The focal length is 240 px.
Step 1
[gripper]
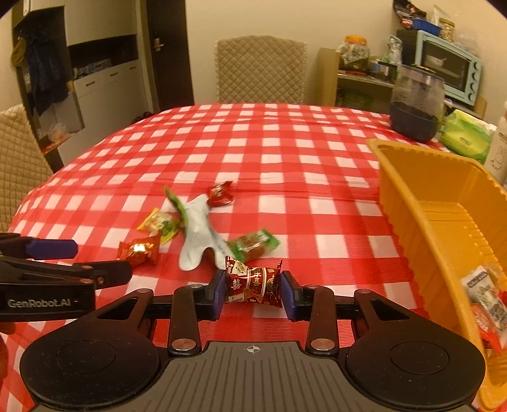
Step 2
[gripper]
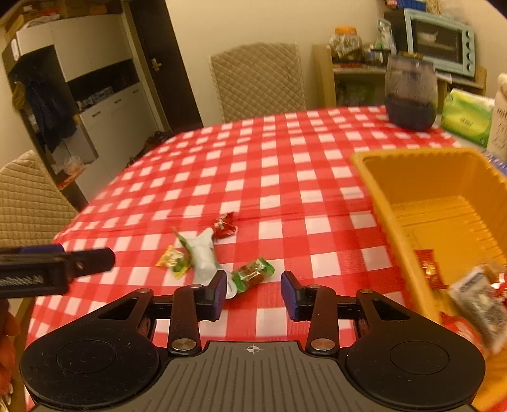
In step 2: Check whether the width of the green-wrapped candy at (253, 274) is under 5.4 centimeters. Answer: Yes.
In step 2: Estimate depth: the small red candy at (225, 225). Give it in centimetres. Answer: 28.0 centimeters.
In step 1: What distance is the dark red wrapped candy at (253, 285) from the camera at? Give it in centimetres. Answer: 13.6 centimeters.
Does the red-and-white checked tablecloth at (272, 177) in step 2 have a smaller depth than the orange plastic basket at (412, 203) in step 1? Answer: No.
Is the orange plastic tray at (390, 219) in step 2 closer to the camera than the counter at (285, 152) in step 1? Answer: Yes.
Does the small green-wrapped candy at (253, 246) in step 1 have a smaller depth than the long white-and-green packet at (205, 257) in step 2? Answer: Yes.
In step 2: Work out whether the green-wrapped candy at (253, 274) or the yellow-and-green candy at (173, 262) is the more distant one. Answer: The yellow-and-green candy.
